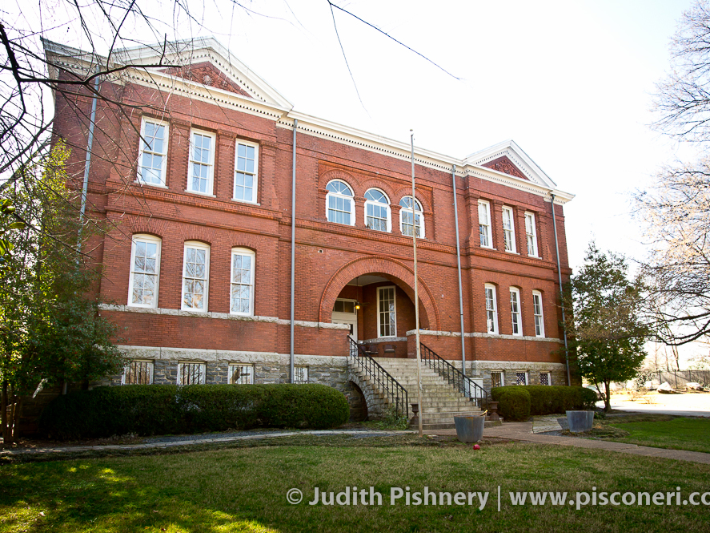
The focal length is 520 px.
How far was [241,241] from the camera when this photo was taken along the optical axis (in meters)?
17.3

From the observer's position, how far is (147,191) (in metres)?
15.9

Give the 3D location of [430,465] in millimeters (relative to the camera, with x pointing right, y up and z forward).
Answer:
(1167, -3076, 8105)

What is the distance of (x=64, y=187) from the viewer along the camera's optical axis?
30.2ft

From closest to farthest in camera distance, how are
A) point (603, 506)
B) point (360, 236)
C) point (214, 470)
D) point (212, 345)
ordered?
point (603, 506) → point (214, 470) → point (212, 345) → point (360, 236)

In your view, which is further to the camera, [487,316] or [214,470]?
[487,316]

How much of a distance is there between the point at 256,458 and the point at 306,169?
42.0 feet

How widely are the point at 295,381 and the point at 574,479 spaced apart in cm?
1158

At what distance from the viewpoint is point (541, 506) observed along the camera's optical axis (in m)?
5.79

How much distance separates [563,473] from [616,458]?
87.8 inches

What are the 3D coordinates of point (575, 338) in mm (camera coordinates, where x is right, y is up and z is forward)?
(10528, -3441, 24975)

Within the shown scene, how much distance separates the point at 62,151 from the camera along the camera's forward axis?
11.8 metres

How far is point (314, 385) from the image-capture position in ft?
50.8

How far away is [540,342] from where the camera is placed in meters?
24.7

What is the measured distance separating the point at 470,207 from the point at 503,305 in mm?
4711

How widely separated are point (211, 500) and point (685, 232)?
9.11 metres

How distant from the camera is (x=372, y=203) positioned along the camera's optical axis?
70.9 ft

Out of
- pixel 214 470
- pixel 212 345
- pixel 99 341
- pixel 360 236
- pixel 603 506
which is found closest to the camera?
pixel 603 506

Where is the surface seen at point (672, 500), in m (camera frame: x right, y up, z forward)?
(3.71, -2.73, 6.10)

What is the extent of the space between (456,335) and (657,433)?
8641 millimetres

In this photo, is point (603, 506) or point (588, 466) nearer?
point (603, 506)

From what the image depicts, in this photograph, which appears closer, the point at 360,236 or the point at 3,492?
the point at 3,492

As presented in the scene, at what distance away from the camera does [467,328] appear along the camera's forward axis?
22560mm
